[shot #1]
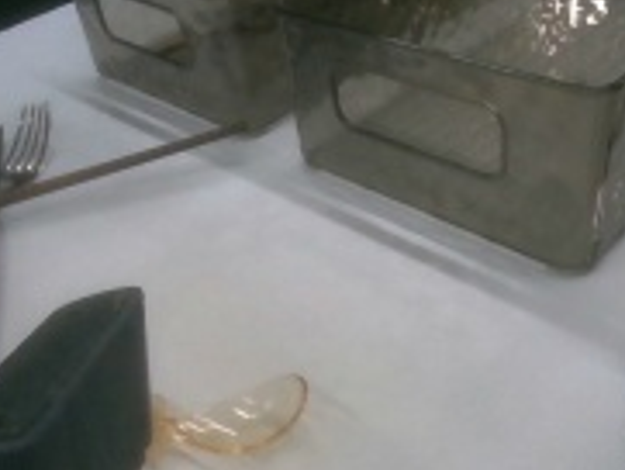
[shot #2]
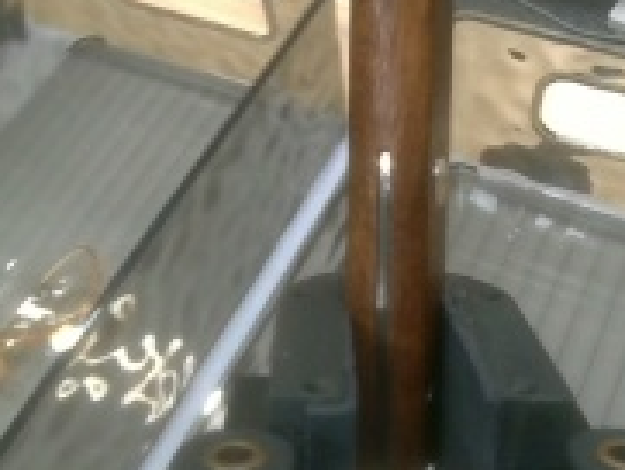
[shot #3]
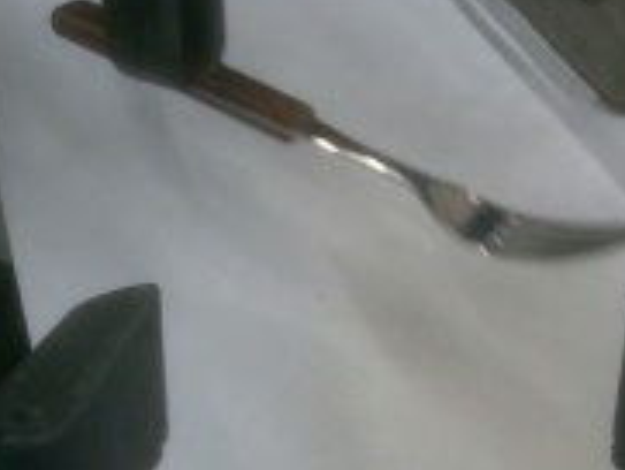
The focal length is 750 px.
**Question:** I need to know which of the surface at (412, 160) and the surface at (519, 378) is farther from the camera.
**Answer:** The surface at (412, 160).

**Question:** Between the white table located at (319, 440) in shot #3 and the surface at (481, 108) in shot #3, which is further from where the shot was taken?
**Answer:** The surface at (481, 108) in shot #3.

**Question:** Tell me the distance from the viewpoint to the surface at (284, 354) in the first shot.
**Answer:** Approximately 26.7 centimeters.

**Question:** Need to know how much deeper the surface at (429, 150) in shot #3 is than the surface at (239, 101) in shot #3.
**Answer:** Approximately 6.3 centimeters.

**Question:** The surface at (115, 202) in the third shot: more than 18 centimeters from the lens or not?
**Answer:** Yes.

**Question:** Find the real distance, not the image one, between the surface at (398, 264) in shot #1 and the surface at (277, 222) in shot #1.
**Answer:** Approximately 6.2 centimeters.

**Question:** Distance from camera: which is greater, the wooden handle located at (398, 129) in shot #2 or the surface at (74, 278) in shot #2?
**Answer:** The surface at (74, 278) in shot #2.

